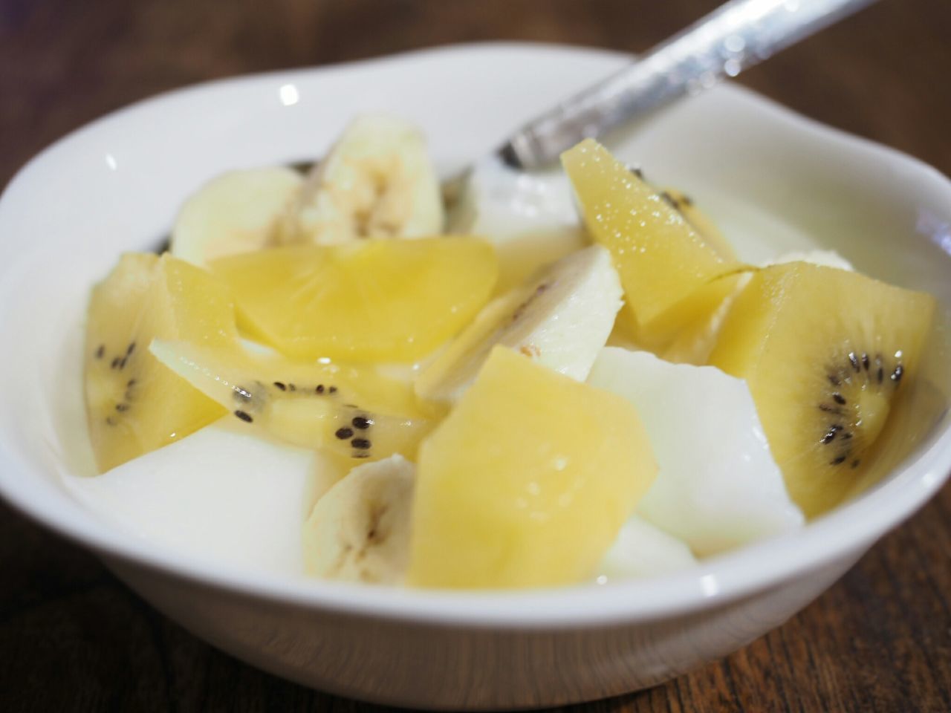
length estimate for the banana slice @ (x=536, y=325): 1 in.
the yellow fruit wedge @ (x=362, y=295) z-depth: 7 in.
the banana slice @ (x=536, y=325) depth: 6 in.
